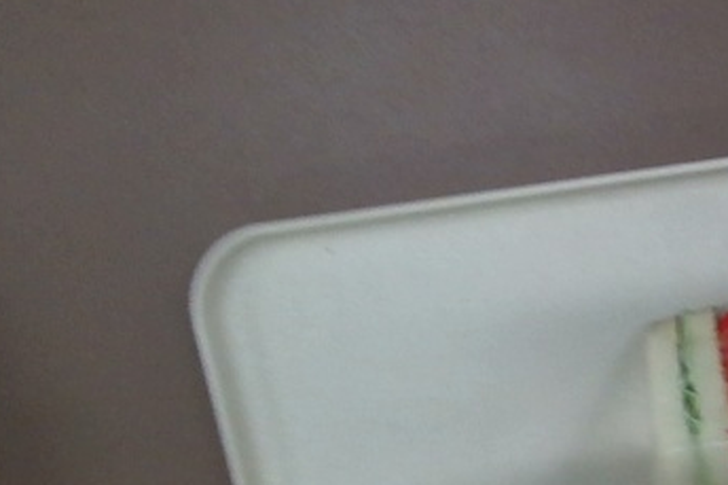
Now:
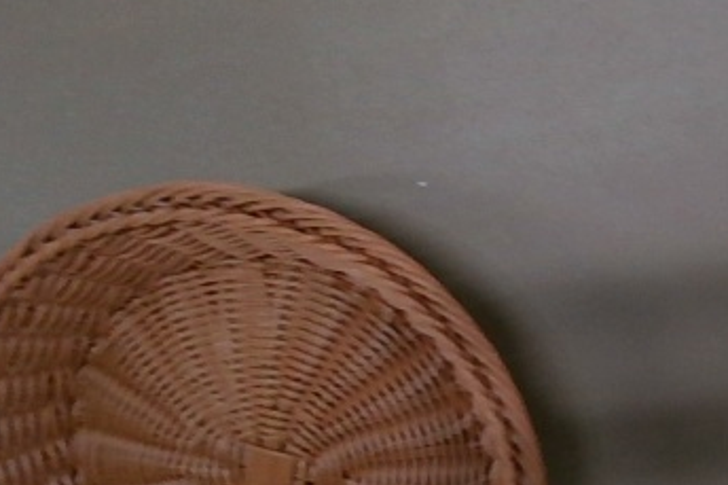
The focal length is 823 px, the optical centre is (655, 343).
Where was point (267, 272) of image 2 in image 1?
out of view
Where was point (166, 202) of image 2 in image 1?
out of view
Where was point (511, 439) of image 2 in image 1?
out of view
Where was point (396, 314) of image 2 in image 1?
out of view
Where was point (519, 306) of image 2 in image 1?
out of view
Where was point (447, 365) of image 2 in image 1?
out of view
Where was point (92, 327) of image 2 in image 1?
out of view
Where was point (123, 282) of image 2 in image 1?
out of view
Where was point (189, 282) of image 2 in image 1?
out of view
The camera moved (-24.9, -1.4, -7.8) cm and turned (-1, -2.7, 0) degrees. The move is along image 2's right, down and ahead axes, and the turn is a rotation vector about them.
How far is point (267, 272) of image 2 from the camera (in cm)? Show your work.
Same point in image 1: out of view, so can't triangulate
Depth ≈ 39.5 cm
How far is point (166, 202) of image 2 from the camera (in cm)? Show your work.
Same point in image 1: out of view, so can't triangulate
Depth ≈ 34.5 cm
